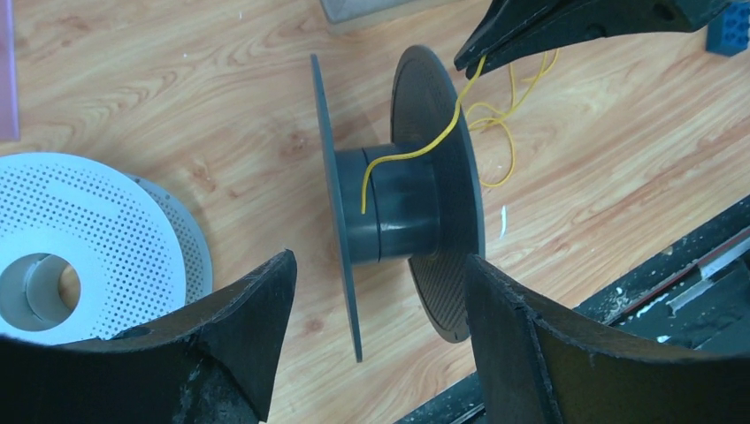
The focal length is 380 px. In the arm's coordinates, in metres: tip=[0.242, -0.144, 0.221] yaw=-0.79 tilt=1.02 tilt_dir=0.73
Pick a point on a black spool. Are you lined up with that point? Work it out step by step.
Black spool: pixel (420, 225)
Going straight down, the gripper lands at: (365, 261)
Gap right in the picture ≈ 0.032 m
Gap up in the picture ≈ 0.021 m
Picture right, in the arm's axes = (cos(yaw), sin(yaw)) = (cos(-0.79), sin(-0.79)) = (0.704, -0.710)
Picture up, in the arm's axes = (-sin(yaw), cos(yaw)) = (0.710, 0.704)
Move = gap right × picture right + gap up × picture up = 0.032 × (0.704, -0.710) + 0.021 × (0.710, 0.704) = (0.037, -0.008) m
New position = tip + move = (0.242, -0.144) + (0.037, -0.008) = (0.279, -0.152) m
Distance to move = √(0.037² + (-0.008)²) = 0.038 m
Lined up (within 0.02 m)? 0.038 ≥ 0.02, so no
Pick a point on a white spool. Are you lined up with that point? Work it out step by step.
White spool: pixel (79, 214)
Going straight down, the gripper lands at: (365, 261)
Gap right in the picture ≈ -0.204 m
Gap up in the picture ≈ 0.030 m
Picture right, in the arm's axes = (cos(yaw), sin(yaw)) = (cos(-0.79), sin(-0.79)) = (0.704, -0.710)
Picture up, in the arm's axes = (-sin(yaw), cos(yaw)) = (0.710, 0.704)
Move = gap right × picture right + gap up × picture up = -0.204 × (0.704, -0.710) + 0.030 × (0.710, 0.704) = (-0.122, 0.166) m
New position = tip + move = (0.242, -0.144) + (-0.122, 0.166) = (0.120, 0.022) m
Distance to move = √((-0.122)² + 0.166²) = 0.206 m
Lined up (within 0.02 m)? 0.206 ≥ 0.02, so no
